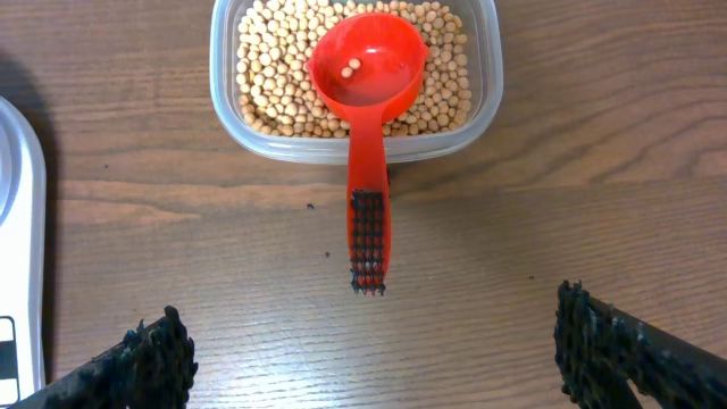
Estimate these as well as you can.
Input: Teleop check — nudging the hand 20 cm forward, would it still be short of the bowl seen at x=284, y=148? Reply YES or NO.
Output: NO
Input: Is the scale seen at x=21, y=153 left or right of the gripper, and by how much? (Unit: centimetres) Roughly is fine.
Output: left 22 cm
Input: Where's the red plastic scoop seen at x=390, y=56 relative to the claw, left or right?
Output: right
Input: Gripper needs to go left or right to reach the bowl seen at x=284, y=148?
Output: left
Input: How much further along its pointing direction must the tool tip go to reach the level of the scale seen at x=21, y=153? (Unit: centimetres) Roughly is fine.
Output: about 15 cm
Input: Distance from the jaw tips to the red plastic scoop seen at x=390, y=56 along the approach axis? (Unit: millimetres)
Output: about 173 mm
